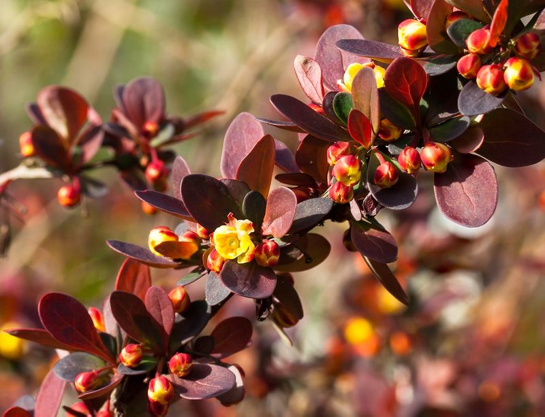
Q: Tell me how far into the scene the yellow flower at pixel (234, 240) sits, measured from the camera. Give it in cm.
A: 18.2 centimeters
Q: Work out how far the red and yellow bud at pixel (518, 74) is from the camera's viewpoint. Give it in cm.
A: 17.2 centimeters
Q: Determine the physical width of the purple leaf at pixel (467, 190). Give it in cm.
A: 1.3 centimeters
Q: how long is the dark red leaf at pixel (308, 118)
Give it in cm.
A: 1.8 centimeters
